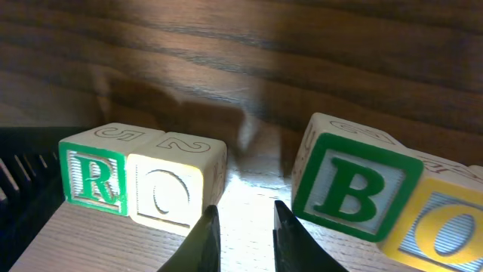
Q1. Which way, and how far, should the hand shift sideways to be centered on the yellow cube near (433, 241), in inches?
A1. Right 2.3in

